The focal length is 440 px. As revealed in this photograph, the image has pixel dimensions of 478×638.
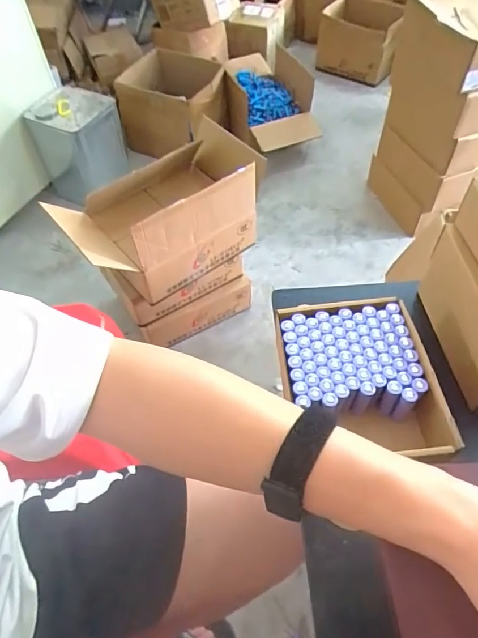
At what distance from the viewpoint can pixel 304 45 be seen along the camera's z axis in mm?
2124

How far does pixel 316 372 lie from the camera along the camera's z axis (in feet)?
1.392

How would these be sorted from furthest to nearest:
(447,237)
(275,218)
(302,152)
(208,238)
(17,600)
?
1. (302,152)
2. (275,218)
3. (208,238)
4. (447,237)
5. (17,600)

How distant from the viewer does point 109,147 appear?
58.03 inches

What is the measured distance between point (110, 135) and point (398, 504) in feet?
4.944

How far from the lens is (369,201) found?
1563 millimetres

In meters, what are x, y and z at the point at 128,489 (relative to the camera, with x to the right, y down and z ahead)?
(-0.126, 0.196, 0.510)

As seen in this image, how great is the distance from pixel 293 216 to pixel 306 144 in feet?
1.174

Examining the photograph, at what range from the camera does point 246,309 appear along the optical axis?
4.428 ft

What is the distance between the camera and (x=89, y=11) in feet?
7.622

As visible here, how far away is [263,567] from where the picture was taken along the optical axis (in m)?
0.513

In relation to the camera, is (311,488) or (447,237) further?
(447,237)

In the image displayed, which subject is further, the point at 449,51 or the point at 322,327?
the point at 449,51

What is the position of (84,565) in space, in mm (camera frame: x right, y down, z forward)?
(-159, 254, 458)

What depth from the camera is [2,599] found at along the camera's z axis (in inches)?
15.39

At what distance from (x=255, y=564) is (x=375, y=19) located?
226.4cm

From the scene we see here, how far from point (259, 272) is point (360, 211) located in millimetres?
442

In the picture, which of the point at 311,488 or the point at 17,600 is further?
the point at 17,600

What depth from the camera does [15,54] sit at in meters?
1.322

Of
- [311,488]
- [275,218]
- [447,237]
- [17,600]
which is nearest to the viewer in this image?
[311,488]

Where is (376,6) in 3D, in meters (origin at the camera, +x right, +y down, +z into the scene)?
(0.591, -1.345, 1.914)

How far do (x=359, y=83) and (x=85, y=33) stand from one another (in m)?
1.220

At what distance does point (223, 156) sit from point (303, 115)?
66.9 centimetres
